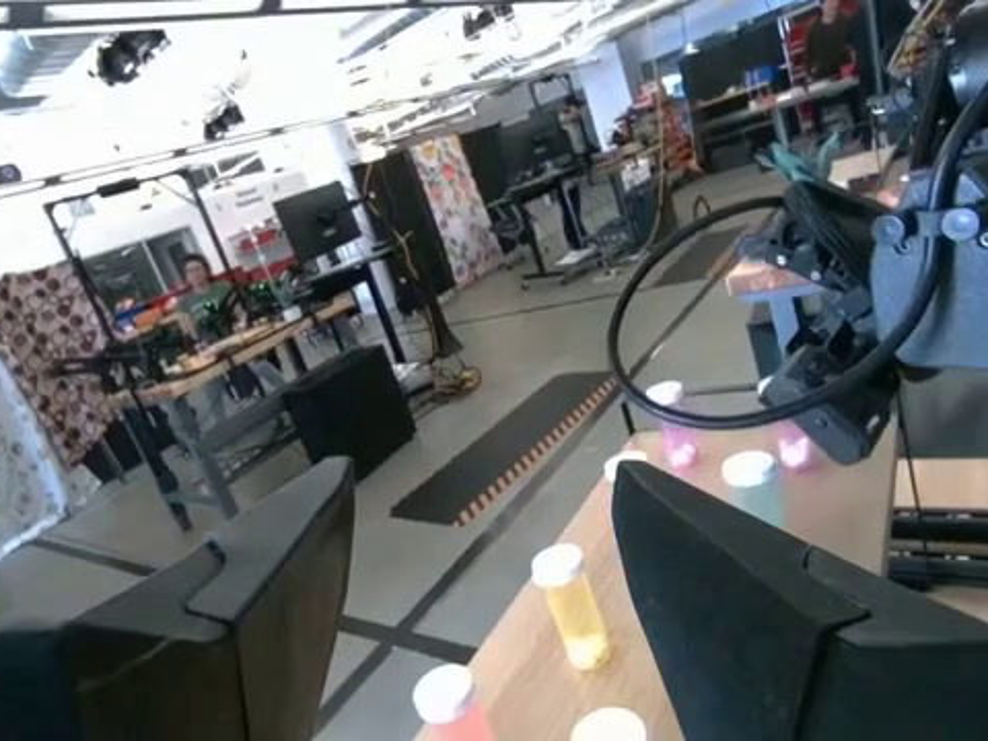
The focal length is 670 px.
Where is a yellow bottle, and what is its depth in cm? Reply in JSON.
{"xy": [558, 565], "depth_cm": 34.2}
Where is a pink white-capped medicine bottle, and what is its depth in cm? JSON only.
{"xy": [447, 709], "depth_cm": 27.8}
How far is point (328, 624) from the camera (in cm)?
8.6
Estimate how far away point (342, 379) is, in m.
3.525
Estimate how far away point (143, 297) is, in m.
4.149
